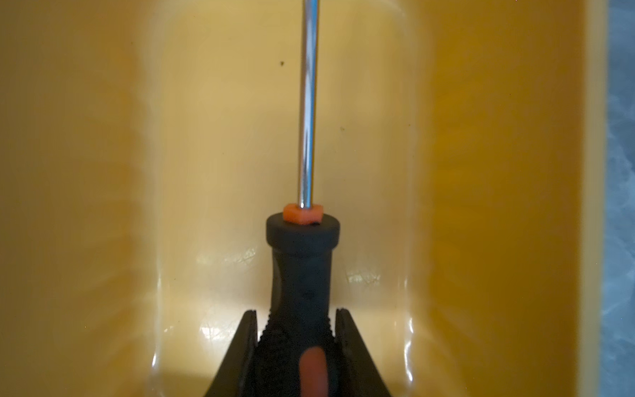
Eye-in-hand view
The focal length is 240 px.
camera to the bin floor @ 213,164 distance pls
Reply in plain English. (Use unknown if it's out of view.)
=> The depth of the bin floor @ 213,164 is 12.0 cm.
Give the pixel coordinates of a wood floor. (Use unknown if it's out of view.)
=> unknown
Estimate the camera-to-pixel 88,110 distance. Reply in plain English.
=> Along the camera's viewing axis, pixel 88,110 is 8.8 cm out.
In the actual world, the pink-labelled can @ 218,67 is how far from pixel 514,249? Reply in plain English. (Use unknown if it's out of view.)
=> unknown
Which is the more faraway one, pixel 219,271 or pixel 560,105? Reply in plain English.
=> Looking at pixel 219,271 and pixel 560,105, the one further back is pixel 219,271.
